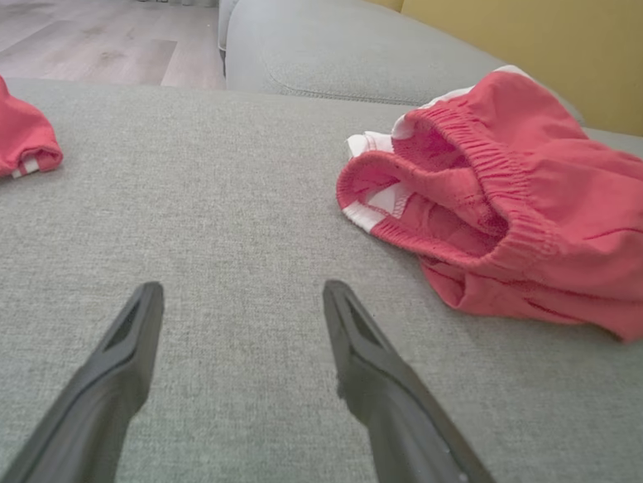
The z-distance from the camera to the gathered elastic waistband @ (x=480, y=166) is 7.6 inches.
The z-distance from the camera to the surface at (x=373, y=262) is 8.1 inches.
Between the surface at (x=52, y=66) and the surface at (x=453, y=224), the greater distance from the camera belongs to the surface at (x=52, y=66).
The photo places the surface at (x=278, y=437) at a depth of 5.2 inches.
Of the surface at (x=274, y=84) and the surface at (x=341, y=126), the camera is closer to the surface at (x=341, y=126).
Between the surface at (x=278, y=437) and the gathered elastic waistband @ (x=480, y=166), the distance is 5.5 inches.
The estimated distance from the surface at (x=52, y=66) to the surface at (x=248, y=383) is 72.8 inches.
